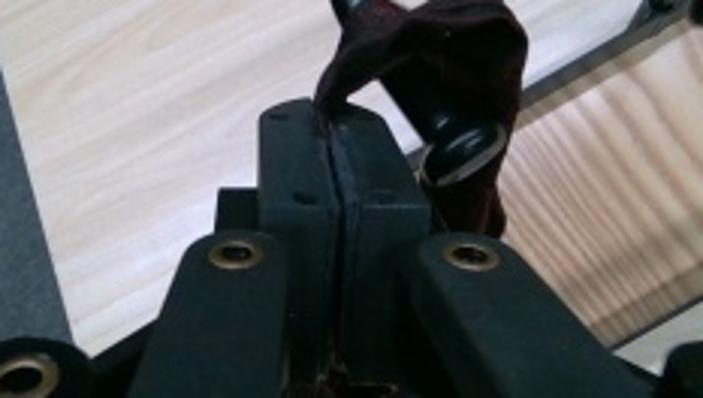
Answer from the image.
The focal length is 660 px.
[request] Camera-wise, the surface at (203, 206) or the surface at (423, 248), which is closer?
[reply] the surface at (423, 248)
[request] How far does the surface at (514, 203) lie from the point of view of this shot? [cm]
[reply] 27.8 cm
[request] Is the surface at (270, 64) or the surface at (197, 293) the nearer one?
[reply] the surface at (197, 293)
[request] Measure how far the surface at (197, 293) and the surface at (674, 194) are from each other. [cm]
[reply] 24.8 cm
[request] depth from camera for the surface at (52, 7)
[cm]
[reply] 34.9 cm
